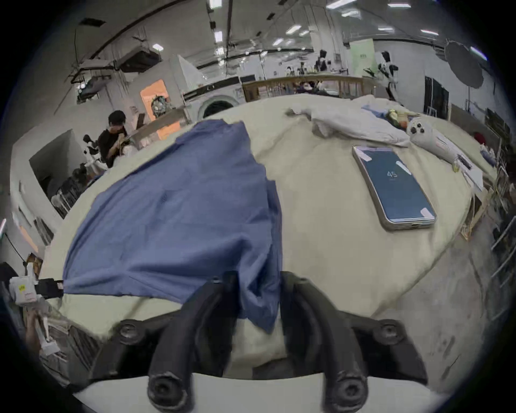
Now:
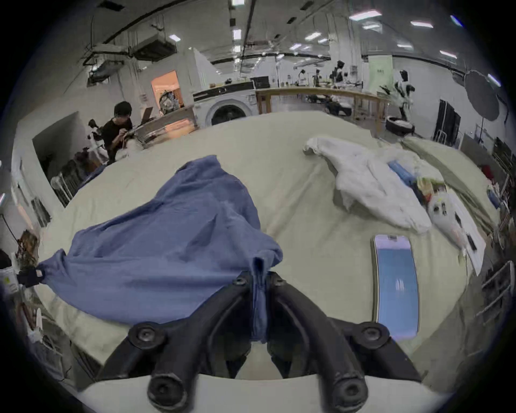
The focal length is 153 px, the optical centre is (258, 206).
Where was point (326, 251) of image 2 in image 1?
[309, 160]
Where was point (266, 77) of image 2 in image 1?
[252, 76]
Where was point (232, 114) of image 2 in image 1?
[222, 109]
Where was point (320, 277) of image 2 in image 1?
[306, 176]
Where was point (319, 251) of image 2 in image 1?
[302, 161]
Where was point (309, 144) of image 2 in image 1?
[290, 107]
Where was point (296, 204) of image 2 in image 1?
[279, 139]
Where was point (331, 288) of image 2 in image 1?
[319, 183]
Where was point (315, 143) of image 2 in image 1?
[297, 107]
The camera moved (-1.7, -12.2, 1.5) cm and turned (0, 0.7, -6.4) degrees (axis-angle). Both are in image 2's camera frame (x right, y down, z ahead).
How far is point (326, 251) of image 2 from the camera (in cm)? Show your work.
Same point in image 1: (309, 160)
Lens distortion: too large to triangulate
Depth ≈ 19.4 cm
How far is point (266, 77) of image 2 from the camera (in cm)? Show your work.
Same point in image 1: (252, 76)
Lens distortion: too large to triangulate
Depth ≈ 569.8 cm
